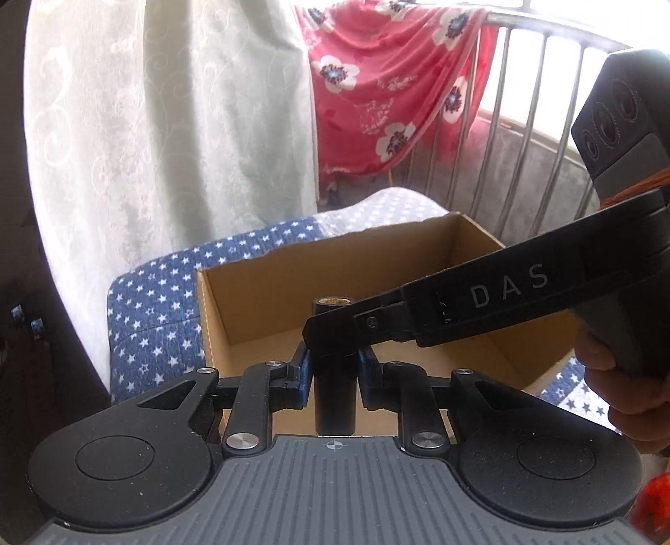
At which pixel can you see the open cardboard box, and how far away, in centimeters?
(260,294), 30.0 centimeters

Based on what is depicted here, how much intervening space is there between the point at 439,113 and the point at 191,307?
124.7cm

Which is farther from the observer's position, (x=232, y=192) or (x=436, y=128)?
(x=436, y=128)

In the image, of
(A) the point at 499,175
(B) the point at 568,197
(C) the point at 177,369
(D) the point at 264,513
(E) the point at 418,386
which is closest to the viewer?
(D) the point at 264,513

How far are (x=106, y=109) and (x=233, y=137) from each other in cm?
54.9

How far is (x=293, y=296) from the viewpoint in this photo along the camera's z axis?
1.038 ft

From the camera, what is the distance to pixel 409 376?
9.4 cm

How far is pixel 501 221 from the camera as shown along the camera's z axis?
44.87 inches

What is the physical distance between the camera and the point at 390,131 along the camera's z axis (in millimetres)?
1225

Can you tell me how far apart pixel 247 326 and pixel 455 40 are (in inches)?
47.42

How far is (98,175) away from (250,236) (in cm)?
27.0

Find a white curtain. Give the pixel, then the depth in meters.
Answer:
(168, 126), 0.640 meters

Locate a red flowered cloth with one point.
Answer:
(385, 84)

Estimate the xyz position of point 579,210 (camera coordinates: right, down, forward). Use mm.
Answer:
(816, -232, 809)

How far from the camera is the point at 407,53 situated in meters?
1.02

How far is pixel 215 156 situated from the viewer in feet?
2.55

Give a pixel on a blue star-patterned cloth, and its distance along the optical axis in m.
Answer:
(155,302), 0.360 m

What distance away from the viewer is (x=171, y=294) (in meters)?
0.37

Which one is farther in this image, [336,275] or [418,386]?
[336,275]

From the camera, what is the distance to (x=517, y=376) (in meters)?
0.29

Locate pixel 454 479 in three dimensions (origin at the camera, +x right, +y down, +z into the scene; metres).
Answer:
(0.023, 0.038, 0.049)
